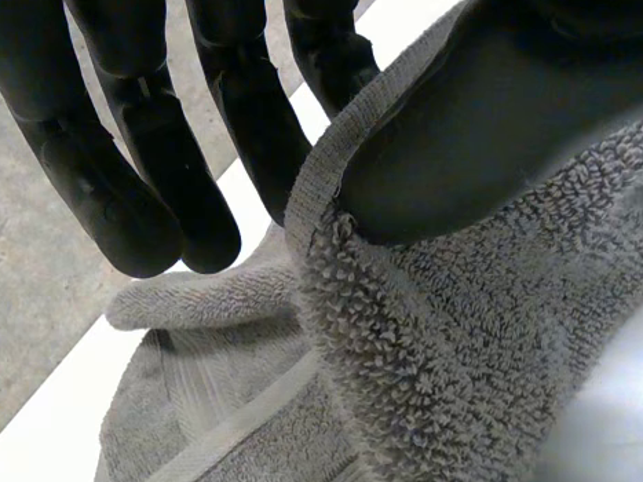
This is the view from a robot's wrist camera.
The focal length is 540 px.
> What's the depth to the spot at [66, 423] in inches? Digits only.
18.4
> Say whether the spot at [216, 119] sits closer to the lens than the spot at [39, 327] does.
no
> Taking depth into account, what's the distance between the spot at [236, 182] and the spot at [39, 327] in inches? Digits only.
10.9
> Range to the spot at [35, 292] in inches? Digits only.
23.0
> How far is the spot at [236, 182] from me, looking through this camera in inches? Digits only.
25.2
